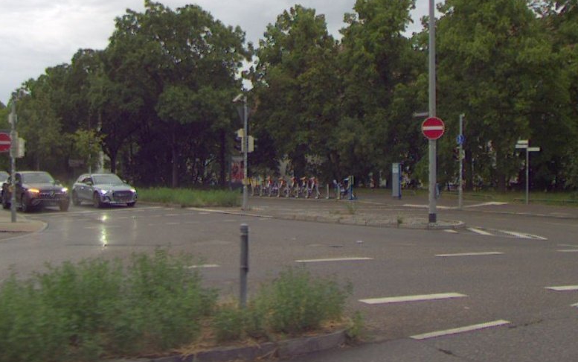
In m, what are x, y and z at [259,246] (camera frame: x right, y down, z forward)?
(-0.57, 1.17, 13.73)

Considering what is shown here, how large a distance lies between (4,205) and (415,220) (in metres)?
15.5

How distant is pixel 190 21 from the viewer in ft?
186

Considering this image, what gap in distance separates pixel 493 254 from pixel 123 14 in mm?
45104

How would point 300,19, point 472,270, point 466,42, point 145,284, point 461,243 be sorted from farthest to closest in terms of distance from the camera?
point 300,19 > point 466,42 > point 461,243 > point 472,270 > point 145,284

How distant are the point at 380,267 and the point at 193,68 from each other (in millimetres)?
42671

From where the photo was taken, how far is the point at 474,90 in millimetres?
40283

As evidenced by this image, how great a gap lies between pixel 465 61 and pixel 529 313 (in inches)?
1603

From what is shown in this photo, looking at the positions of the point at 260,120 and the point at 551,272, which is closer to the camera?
the point at 551,272

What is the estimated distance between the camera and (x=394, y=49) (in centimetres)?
4776

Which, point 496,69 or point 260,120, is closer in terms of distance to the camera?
point 496,69

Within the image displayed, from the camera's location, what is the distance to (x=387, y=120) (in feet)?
153

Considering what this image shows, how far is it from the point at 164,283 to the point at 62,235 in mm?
10350

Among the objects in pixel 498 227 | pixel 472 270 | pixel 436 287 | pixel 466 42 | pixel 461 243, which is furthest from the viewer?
pixel 466 42

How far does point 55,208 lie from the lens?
26.5 meters

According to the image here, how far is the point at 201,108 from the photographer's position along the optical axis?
4921 cm

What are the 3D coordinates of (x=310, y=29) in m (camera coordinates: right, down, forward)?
(1.41, -10.70, 54.35)

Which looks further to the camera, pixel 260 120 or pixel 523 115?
pixel 260 120

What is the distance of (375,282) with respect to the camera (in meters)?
9.88

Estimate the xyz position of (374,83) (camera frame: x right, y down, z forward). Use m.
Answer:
(5.66, -6.39, 51.37)

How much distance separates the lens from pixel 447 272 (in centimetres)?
1071

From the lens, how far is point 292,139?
52280 mm

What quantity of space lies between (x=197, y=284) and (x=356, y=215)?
14884mm
